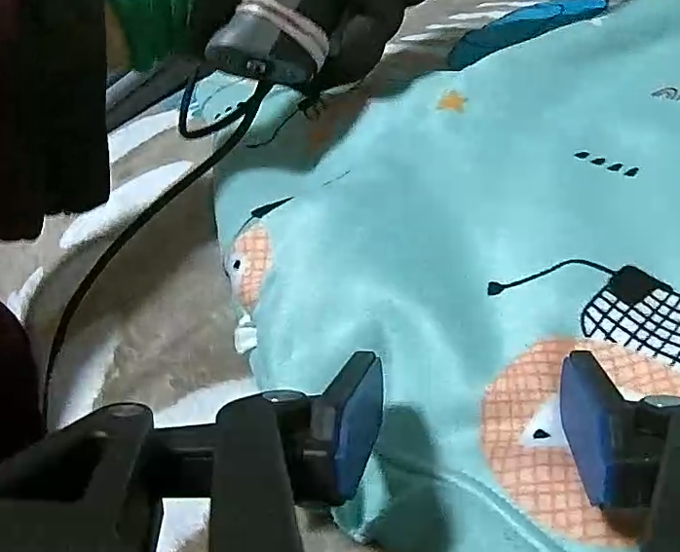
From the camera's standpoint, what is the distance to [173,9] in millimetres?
294

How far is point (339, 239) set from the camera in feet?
0.70

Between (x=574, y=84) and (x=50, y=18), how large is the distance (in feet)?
0.70

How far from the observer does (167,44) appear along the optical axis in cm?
30.2

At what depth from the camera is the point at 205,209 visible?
359mm

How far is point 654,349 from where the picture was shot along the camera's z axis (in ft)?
0.51

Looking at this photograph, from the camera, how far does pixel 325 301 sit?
0.638ft

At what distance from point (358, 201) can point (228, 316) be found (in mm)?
70

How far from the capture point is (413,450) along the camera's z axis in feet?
0.46

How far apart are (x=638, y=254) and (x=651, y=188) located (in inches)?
1.28

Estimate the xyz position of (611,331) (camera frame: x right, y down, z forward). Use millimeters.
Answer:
(63, 14, 163)

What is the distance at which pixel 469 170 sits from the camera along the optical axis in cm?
23.7

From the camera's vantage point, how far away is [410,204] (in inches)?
8.92

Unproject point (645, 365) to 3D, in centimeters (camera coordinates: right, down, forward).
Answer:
(6.7, 2.1, 15.1)

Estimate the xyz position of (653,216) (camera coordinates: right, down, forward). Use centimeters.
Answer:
(8.8, -1.6, 19.2)

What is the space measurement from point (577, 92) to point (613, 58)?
0.117ft
